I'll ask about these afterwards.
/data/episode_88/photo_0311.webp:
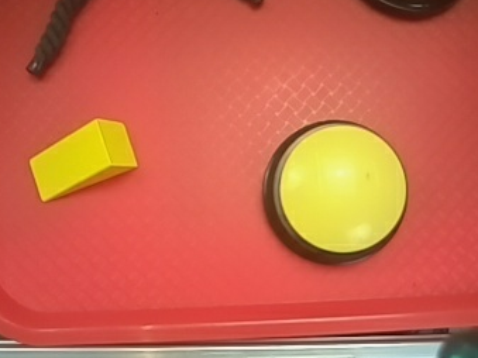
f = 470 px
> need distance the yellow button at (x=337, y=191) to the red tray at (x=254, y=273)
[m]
About 0.077 m apart.
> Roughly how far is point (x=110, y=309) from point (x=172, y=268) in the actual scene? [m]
I get 0.049 m.
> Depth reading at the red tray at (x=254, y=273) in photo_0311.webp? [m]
That's 0.298 m.
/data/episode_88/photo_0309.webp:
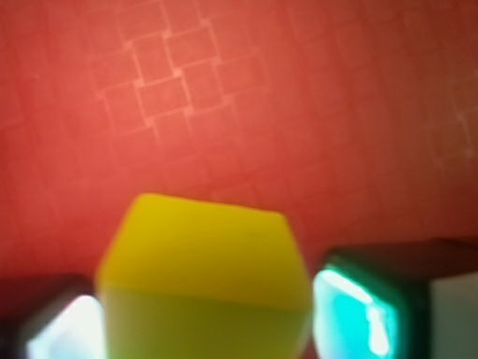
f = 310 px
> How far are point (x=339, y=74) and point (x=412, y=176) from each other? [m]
About 0.030 m.
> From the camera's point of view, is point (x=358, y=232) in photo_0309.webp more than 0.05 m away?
Yes
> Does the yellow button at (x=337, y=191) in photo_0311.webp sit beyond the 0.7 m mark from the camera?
No
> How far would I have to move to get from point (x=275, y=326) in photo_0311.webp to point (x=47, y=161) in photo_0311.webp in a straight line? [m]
It comes to 0.180 m.
